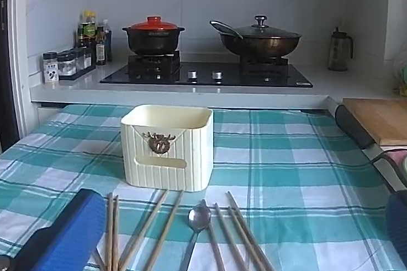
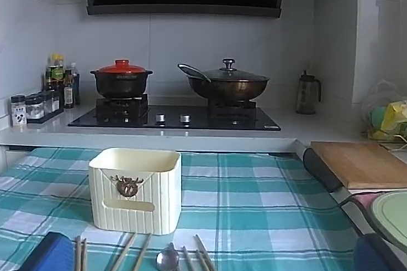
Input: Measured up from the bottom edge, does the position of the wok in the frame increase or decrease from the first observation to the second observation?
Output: decrease
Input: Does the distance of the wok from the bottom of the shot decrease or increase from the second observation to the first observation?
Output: increase
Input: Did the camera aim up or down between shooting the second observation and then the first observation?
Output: down
